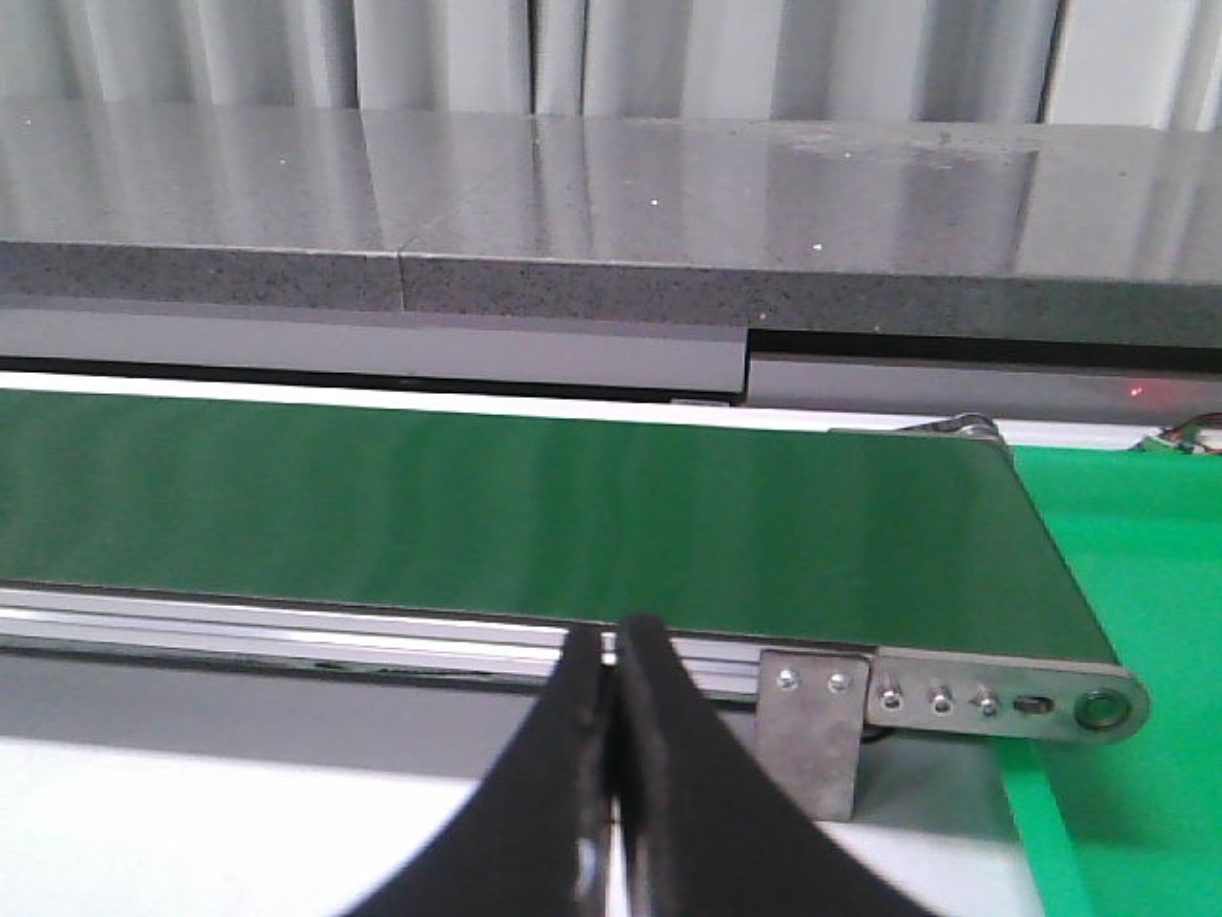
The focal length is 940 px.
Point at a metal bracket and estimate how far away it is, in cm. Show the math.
Location: (812, 692)
Opposite edges: (757, 731), (859, 739)
Size in the image = √((859 − 757)² + (739 − 731)²) = 102 px
Actual size ≈ 3.3 cm
Depth = focal length × actual size / size in the image = 940 × 3.3 / 102 = 30.4 cm
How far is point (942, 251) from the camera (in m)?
0.610
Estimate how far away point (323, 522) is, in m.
0.361
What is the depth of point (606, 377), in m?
0.634
